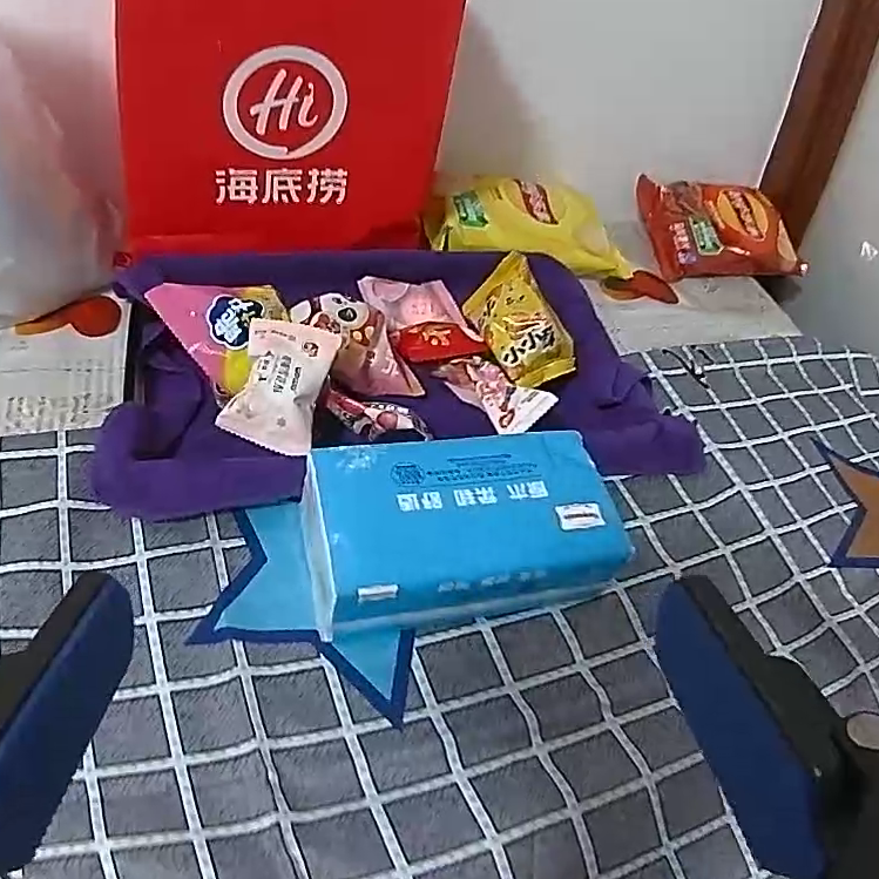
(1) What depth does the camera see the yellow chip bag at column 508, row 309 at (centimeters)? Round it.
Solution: Maybe 46cm.
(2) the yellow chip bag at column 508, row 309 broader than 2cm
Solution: Yes.
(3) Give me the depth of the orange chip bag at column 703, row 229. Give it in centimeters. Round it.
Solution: I'd estimate 66cm.
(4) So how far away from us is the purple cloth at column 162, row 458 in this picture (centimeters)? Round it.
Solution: Somewhere near 40cm.
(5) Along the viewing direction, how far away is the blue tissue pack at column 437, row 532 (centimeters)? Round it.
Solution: Around 34cm.
